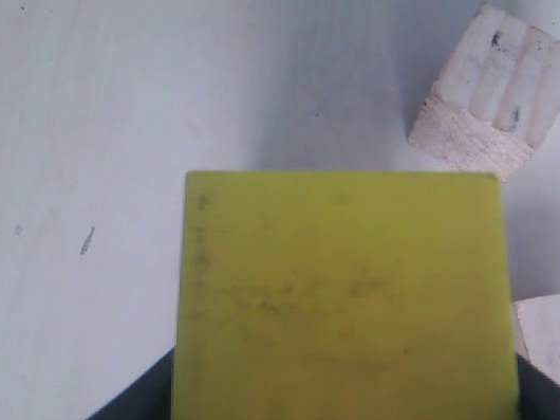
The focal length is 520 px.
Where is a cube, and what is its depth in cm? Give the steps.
Pixel: (342, 329)
Edge pixels: (178, 339), (512, 339)
Size in pixels = 512 - 178 = 334 px
Real size ≈ 5.8 cm
Depth = focal length · real size / size in pixels = 520 · 5.8 / 334 = 9.0 cm
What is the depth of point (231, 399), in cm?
8.6
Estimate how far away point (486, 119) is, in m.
0.209
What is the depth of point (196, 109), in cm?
26.0
